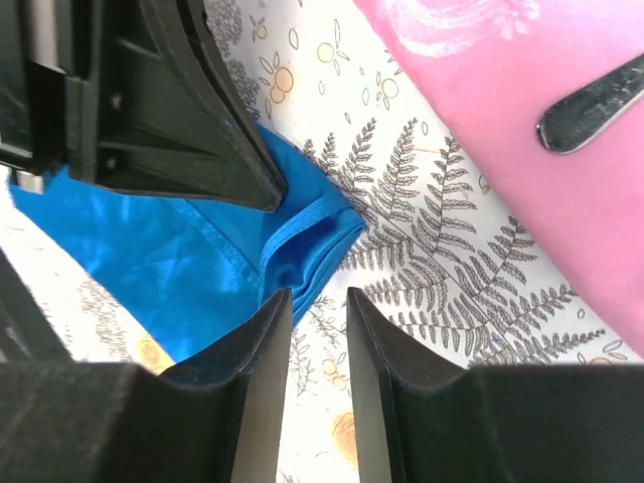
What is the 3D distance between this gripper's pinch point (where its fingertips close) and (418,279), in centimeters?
5.4

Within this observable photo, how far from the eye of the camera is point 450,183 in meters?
0.162

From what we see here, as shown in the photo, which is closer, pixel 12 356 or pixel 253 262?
pixel 253 262

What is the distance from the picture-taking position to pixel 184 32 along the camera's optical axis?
0.427 feet

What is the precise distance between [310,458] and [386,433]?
0.694 ft

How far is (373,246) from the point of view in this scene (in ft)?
0.608

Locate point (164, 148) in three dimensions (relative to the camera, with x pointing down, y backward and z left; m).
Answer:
(-0.038, -0.154, 0.062)

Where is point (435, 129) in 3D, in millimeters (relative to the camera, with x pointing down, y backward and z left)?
(-47, -159, -45)

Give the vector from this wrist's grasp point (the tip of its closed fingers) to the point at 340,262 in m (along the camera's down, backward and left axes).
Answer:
(-0.011, -0.039, -0.010)

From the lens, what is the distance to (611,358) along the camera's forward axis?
0.494 ft

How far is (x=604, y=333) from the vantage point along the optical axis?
15.0 cm

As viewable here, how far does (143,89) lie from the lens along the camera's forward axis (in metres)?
0.142

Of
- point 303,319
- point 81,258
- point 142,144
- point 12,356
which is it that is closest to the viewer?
point 142,144

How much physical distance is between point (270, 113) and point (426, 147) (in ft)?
0.257

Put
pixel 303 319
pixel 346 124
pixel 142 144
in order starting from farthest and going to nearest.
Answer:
1. pixel 303 319
2. pixel 346 124
3. pixel 142 144

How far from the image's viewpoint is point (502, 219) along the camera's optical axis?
0.512 ft

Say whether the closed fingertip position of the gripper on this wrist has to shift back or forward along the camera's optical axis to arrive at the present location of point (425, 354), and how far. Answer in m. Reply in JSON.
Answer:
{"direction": "back", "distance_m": 0.065}

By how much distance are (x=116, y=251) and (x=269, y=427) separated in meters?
0.225

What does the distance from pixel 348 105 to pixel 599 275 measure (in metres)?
0.117

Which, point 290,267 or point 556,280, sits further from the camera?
point 290,267

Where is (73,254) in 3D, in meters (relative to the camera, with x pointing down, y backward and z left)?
(0.006, -0.298, 0.189)

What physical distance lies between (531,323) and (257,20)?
0.181 meters

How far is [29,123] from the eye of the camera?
0.126 m

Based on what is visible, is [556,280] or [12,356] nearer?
[556,280]

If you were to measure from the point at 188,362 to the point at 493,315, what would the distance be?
0.438 ft

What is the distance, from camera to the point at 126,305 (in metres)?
0.283

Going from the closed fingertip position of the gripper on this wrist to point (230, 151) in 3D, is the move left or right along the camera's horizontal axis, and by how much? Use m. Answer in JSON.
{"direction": "left", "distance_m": 0.036}
